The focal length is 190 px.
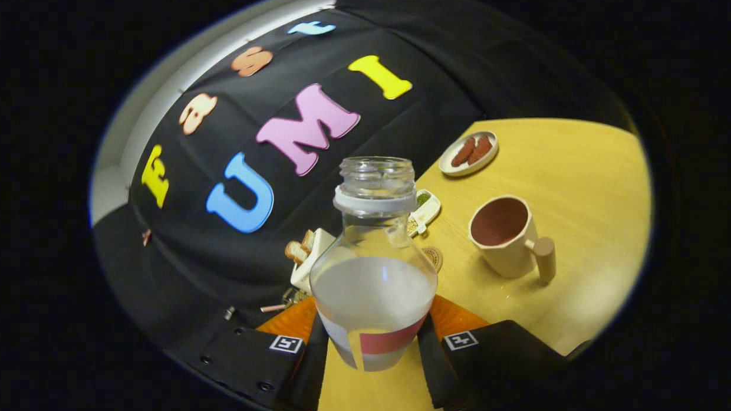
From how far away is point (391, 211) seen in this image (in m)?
0.075

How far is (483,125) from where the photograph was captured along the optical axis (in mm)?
646

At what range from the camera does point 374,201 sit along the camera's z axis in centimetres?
7.4

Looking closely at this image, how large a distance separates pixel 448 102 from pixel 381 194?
0.952 metres

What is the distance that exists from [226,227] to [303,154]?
0.519 m

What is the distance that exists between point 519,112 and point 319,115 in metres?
0.960

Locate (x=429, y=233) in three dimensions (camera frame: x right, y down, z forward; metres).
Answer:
(0.151, 0.076, 0.436)

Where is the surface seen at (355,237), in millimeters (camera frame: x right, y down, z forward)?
(-5, 16, 85)

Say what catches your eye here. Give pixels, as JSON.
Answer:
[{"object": "tabletop", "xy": [581, 187]}]

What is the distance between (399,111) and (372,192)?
31.52 inches

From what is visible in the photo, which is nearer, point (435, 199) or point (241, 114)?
point (435, 199)

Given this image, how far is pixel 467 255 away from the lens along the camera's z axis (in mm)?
303

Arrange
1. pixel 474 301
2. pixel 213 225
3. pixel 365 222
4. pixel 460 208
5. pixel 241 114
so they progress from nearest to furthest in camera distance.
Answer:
pixel 365 222 → pixel 474 301 → pixel 460 208 → pixel 241 114 → pixel 213 225

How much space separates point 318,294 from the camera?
0.082m

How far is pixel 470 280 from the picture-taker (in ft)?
0.835

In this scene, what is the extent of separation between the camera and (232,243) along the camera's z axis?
0.727 meters

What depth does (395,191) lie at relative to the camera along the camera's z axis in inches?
2.96
